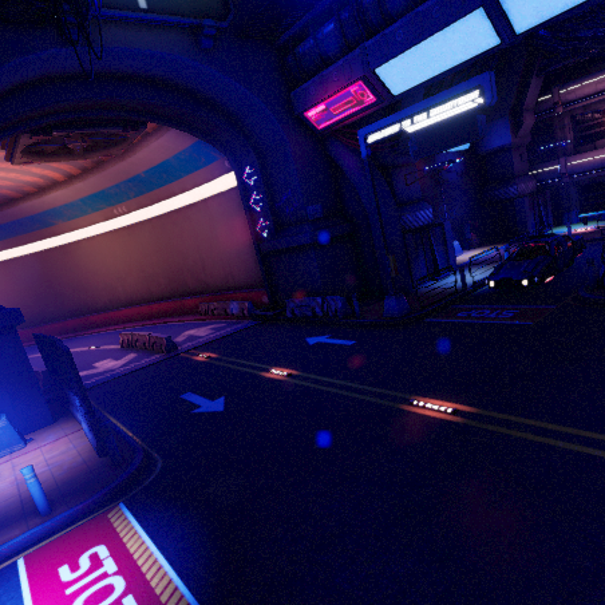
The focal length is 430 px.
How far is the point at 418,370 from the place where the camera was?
11.7 metres

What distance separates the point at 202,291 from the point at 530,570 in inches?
1162

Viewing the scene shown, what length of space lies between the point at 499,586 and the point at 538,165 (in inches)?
1307

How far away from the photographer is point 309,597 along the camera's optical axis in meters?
5.29

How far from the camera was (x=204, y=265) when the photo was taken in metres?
31.3

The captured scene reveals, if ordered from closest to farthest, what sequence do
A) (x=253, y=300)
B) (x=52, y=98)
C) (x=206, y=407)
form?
(x=206, y=407) < (x=52, y=98) < (x=253, y=300)

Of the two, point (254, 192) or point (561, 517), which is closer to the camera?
point (561, 517)

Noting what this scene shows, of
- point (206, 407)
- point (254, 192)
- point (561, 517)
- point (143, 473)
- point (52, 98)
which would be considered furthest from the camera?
point (254, 192)

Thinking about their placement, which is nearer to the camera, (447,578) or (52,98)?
(447,578)

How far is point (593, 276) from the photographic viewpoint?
1426 cm

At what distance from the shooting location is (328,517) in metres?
6.70

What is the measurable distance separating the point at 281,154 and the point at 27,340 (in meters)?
33.0

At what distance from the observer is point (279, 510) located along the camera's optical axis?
719 centimetres

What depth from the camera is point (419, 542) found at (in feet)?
18.7

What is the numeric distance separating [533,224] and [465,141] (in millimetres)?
20152

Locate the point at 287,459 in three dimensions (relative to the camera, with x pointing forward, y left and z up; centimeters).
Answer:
(877, 30, -328)

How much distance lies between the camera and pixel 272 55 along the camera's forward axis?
796 inches

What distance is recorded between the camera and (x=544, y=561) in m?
4.90

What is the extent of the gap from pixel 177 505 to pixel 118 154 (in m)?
23.2

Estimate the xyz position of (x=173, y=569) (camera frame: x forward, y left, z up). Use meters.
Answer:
(6.46, 1.96, -4.09)

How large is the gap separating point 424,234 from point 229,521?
18.5m

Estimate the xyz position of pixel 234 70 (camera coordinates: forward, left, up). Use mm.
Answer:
(19089, 2840, 9908)
